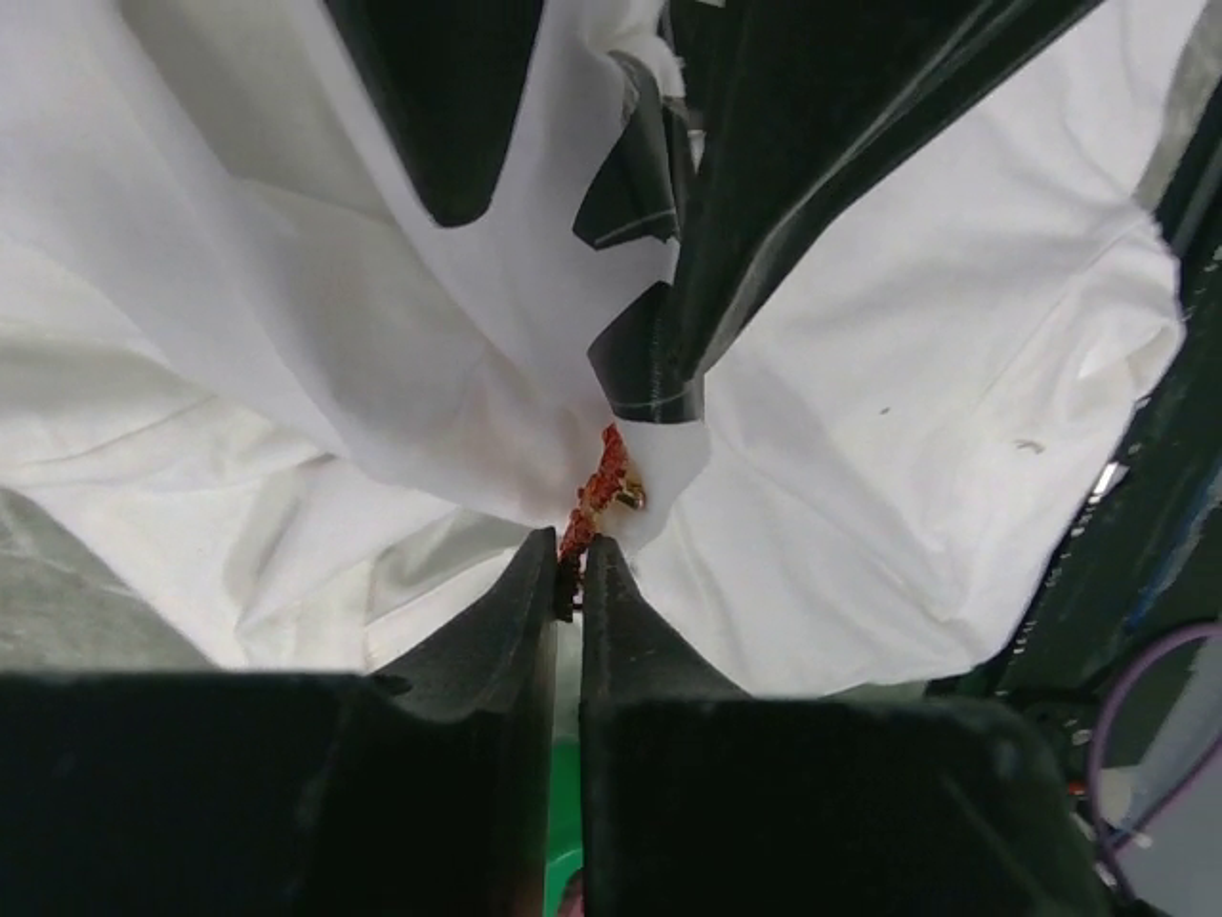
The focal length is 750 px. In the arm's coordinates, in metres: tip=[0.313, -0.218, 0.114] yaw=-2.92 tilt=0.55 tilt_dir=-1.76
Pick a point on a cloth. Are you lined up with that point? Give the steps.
Cloth: at (302, 402)
Where the gripper would land: (549, 480)
Offset right in the image ≈ -0.060 m
Offset up in the image ≈ 0.011 m
Image right, in the arm's axes = (cos(yaw), sin(yaw)) = (cos(-2.92), sin(-2.92)) = (-0.976, -0.220)
Image up, in the arm's axes = (-sin(yaw), cos(yaw)) = (0.220, -0.976)
Move = offset right × image right + offset up × image up = -0.060 × (-0.976, -0.220) + 0.011 × (0.220, -0.976) = (0.061, 0.002) m
Target = tip + move = (0.313, -0.218) + (0.061, 0.002) = (0.374, -0.216) m
Distance to move = √(0.061² + 0.002²) = 0.061 m
Lined up (within 0.02 m)? 0.061 ≥ 0.02, so no
